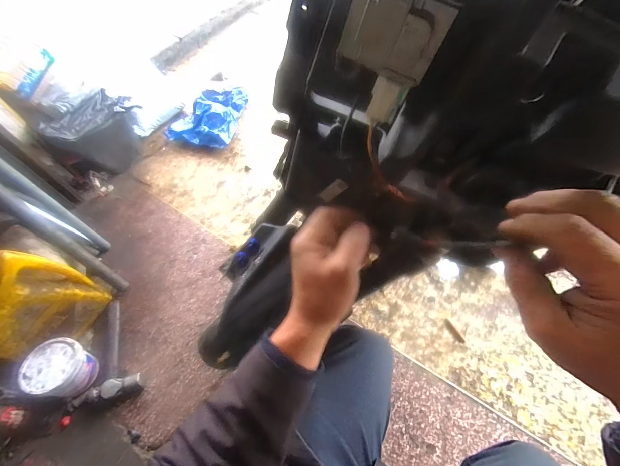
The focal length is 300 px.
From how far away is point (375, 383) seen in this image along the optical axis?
50.0 cm

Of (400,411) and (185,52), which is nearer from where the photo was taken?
(400,411)

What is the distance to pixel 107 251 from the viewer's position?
3.100 feet

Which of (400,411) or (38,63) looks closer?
(400,411)

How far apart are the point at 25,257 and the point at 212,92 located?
92.1 centimetres

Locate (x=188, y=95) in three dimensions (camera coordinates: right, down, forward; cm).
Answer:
(-55.7, -63.1, 137.1)

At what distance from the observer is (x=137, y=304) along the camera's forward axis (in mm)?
866

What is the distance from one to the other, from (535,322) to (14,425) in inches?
39.40

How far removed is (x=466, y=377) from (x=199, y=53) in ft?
6.28

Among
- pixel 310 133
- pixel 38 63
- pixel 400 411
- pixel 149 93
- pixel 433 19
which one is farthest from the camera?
pixel 149 93

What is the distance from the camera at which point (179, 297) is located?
2.897 feet

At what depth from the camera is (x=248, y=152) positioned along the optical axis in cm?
119.6

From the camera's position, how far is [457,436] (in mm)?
710

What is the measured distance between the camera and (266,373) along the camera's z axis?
27.1 centimetres

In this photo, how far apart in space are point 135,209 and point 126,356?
0.50 metres

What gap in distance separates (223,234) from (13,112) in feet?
2.31

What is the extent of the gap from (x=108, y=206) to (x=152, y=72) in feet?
2.47

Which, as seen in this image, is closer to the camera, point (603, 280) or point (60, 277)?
point (603, 280)

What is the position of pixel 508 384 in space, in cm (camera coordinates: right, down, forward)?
(51.1, 39.1, 76.8)

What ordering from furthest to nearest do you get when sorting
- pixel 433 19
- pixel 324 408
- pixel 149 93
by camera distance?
pixel 149 93 → pixel 324 408 → pixel 433 19

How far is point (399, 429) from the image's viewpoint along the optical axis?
71.5 cm

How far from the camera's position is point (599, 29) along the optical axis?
0.13 meters

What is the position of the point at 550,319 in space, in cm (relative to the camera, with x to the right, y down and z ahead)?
(13.5, 4.8, 16.7)
